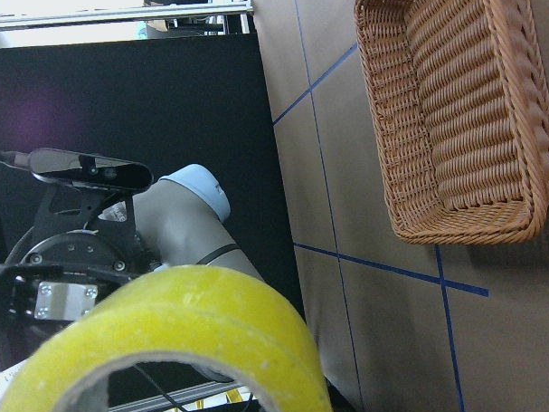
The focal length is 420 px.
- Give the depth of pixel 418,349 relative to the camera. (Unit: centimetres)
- About 70.6 cm.
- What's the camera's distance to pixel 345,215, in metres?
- About 0.920 m.
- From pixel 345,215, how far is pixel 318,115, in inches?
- About 9.5 in.
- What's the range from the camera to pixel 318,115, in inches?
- About 38.2 in.
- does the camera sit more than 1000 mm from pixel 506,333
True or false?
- False.
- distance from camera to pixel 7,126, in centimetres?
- About 120.9 cm.
